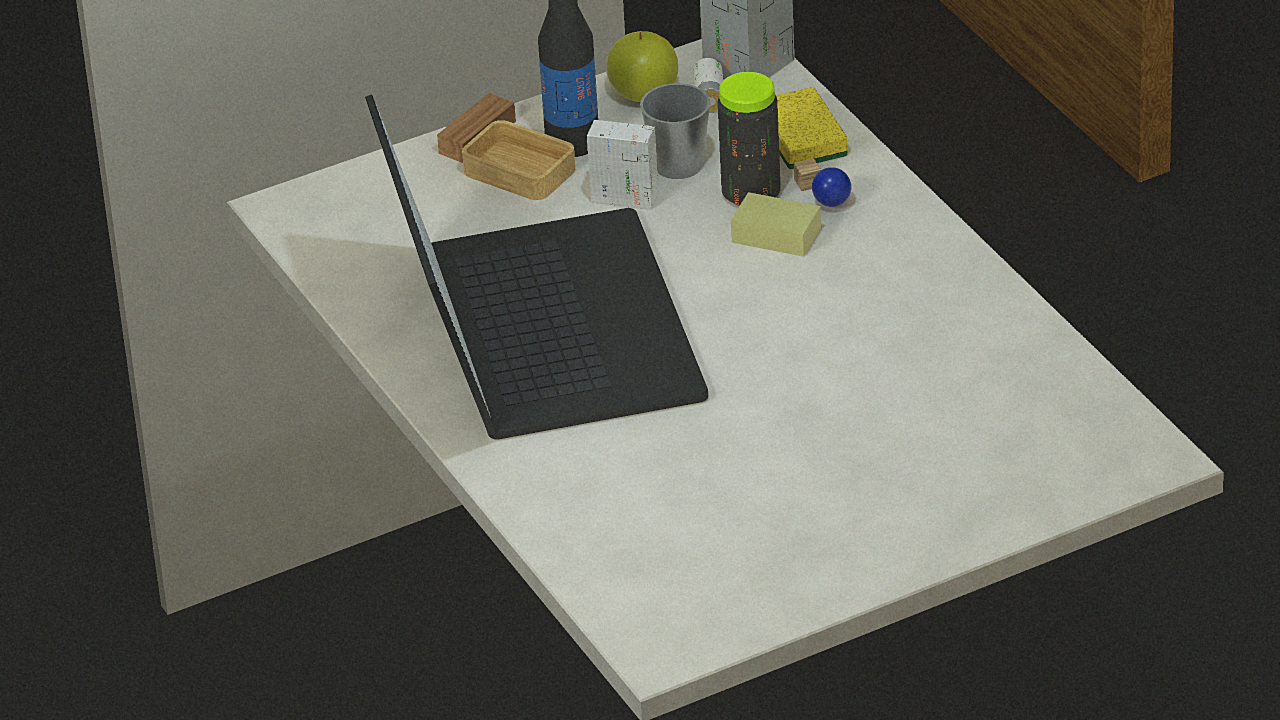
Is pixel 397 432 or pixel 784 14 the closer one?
pixel 784 14

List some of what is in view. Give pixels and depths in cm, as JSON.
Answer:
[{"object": "block", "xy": [473, 124], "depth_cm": 543.6}, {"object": "cube", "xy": [805, 173], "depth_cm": 533.9}]

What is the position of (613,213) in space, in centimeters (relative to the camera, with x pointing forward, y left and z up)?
(531.6, 2.9, 15.8)

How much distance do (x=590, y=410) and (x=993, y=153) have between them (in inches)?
75.71

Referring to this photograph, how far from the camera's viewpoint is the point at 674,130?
17.483 feet

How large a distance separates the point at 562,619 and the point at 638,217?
62.8 cm

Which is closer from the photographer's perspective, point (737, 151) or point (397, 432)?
point (737, 151)

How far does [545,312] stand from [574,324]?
37 millimetres

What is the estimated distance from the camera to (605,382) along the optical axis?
16.674 ft

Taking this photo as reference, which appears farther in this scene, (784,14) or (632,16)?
(632,16)

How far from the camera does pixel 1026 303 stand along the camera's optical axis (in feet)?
16.980

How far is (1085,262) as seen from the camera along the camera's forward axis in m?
6.653

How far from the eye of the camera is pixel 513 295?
17.083 feet

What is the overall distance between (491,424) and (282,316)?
102.3 centimetres

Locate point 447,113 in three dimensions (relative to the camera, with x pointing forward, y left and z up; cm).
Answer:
(595.1, 23.2, 29.7)

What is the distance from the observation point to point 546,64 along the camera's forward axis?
5.358m

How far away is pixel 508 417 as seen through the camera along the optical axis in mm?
5045

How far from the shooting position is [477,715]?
599.0cm
